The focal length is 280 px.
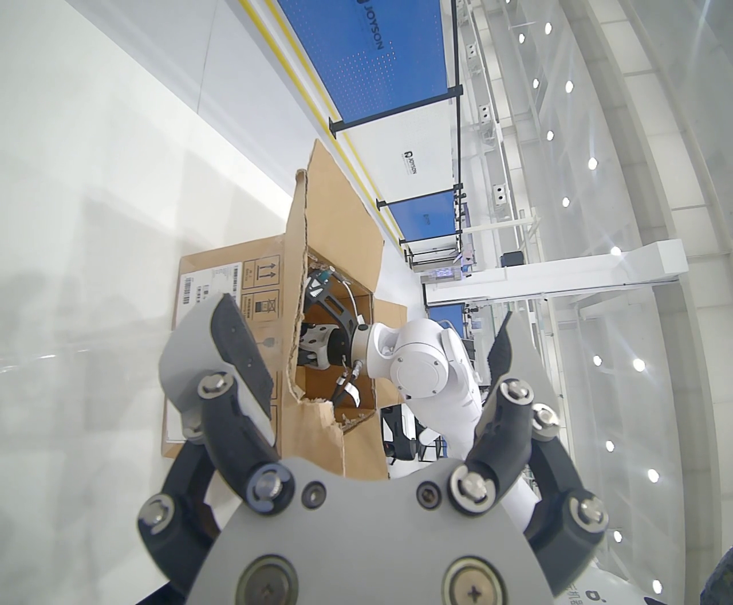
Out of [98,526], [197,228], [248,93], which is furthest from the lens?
[248,93]

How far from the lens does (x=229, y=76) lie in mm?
1274

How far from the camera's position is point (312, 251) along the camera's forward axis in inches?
13.70

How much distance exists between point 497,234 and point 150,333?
6.894 meters

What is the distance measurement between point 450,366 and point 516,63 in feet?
27.838

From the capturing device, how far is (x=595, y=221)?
5.119 m

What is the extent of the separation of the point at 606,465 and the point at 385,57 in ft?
25.565

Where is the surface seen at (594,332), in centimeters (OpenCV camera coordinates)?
(469.9, 64.2, 565.4)

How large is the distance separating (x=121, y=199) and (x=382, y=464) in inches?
20.75

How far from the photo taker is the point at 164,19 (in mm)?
939

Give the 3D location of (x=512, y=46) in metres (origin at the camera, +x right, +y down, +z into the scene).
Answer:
(3.221, -5.941, 5.891)

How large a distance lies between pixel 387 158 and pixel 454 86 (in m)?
0.938

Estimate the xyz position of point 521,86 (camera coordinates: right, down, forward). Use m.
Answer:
(3.386, -4.940, 5.933)

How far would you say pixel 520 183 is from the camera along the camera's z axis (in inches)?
245.39

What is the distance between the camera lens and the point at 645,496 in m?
4.514

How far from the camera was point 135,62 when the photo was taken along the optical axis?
0.974ft

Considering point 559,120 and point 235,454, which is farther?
point 559,120

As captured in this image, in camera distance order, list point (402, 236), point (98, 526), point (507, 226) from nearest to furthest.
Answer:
1. point (98, 526)
2. point (402, 236)
3. point (507, 226)

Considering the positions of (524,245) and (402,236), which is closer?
(402,236)

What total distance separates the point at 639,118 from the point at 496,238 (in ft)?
10.408

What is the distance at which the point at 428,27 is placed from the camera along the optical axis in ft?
5.343

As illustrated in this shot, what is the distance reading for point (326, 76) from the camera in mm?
1995

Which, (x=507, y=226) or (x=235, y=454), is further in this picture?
(x=507, y=226)
